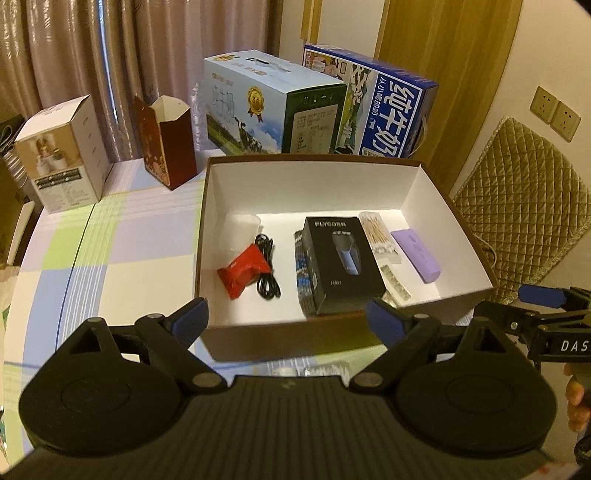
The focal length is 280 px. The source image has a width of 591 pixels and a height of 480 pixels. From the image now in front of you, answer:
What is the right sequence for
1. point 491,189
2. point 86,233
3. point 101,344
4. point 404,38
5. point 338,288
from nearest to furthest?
point 101,344
point 338,288
point 86,233
point 404,38
point 491,189

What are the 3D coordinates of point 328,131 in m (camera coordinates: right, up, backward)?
(0.068, 0.175, -0.441)

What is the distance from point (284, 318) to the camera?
1.125ft

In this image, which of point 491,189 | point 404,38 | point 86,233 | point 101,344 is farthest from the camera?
point 491,189

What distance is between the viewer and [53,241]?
1.221ft

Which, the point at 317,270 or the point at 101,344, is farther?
the point at 317,270

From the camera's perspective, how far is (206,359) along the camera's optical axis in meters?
0.299

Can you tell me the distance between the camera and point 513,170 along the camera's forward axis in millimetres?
595

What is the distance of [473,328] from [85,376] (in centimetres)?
11.9

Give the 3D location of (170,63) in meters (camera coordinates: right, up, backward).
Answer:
(-0.546, 0.793, -1.009)

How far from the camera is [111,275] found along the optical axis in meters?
0.354

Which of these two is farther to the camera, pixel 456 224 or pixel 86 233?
pixel 86 233

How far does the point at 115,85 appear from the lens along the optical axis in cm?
95.0

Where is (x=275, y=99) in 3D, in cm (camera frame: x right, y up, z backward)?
(-1.8, 19.1, -35.5)

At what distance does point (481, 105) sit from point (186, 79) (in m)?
1.233

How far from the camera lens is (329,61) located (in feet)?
1.555

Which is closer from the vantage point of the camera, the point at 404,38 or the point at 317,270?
the point at 317,270

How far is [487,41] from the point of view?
0.470 meters

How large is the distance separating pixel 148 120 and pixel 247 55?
24.5 cm

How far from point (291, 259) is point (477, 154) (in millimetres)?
820

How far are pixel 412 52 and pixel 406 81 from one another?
198 mm

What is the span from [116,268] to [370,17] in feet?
2.326

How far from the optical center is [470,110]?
66.2cm
